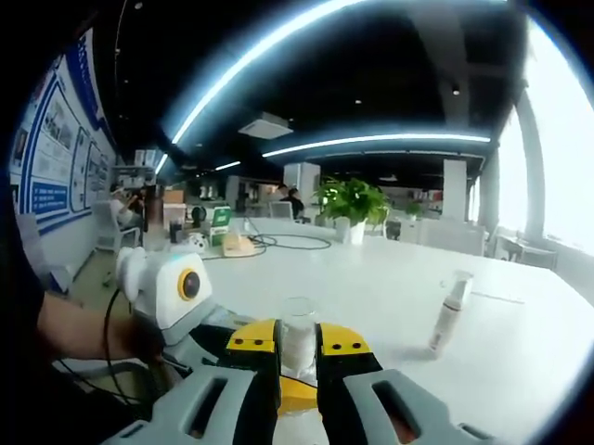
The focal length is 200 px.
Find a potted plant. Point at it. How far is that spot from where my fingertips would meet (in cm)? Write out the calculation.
Where the fingertips would meet: pixel (321, 309), depth ~ 12.8 cm
Potted plant: pixel (354, 203), depth ~ 84.2 cm
Forward = object depth - fingertip depth = 84.2 - 12.8 = 71.4 cm
Right of the fingertips ~ 20.2 cm
Down from the fingertips ~ -16.6 cm
Total distance = sqrt(forward**2 + right**2 + down**2) = sqrt(71.4**2 + 20.2**2 + (-16.6)**2) = 76.0 cm
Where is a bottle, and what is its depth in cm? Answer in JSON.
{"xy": [455, 301], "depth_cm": 17.4}
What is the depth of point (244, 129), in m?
3.678
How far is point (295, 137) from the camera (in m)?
4.178
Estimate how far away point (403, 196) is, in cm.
466.3
